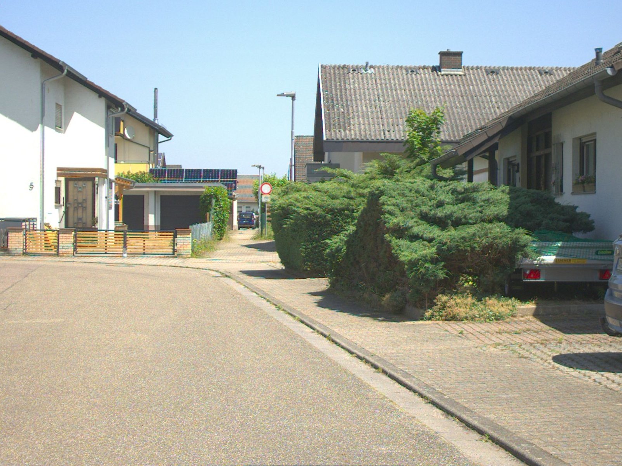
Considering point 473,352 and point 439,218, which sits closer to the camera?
point 473,352

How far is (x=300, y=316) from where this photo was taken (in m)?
19.9

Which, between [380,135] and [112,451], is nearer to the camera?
[112,451]

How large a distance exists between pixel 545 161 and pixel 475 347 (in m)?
15.2

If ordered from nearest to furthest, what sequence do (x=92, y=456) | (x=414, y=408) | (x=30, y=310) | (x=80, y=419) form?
(x=92, y=456), (x=80, y=419), (x=414, y=408), (x=30, y=310)

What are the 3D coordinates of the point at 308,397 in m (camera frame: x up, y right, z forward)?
(-1.38, -0.02, 11.23)

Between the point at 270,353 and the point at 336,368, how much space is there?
1393 mm

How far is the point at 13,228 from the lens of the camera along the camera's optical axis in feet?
138

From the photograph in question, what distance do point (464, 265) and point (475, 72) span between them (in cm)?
3433

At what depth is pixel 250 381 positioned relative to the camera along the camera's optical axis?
1201 cm

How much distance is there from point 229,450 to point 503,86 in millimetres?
43557

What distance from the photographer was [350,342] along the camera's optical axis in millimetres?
15665

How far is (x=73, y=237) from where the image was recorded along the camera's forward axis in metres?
42.2

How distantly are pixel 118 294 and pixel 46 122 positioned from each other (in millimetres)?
23061

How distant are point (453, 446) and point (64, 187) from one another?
4004cm

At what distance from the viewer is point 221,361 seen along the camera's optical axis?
1369cm

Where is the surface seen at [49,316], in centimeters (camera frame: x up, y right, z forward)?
(-118, -373, 1895)

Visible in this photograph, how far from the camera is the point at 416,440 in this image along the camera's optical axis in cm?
926

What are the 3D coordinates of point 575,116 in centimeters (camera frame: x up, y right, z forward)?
(219, 498, 2513)

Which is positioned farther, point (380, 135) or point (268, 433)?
point (380, 135)

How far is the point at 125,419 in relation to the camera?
9719 millimetres

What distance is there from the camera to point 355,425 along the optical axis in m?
9.82

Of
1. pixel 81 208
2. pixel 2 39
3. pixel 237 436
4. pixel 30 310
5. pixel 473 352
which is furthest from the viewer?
pixel 81 208
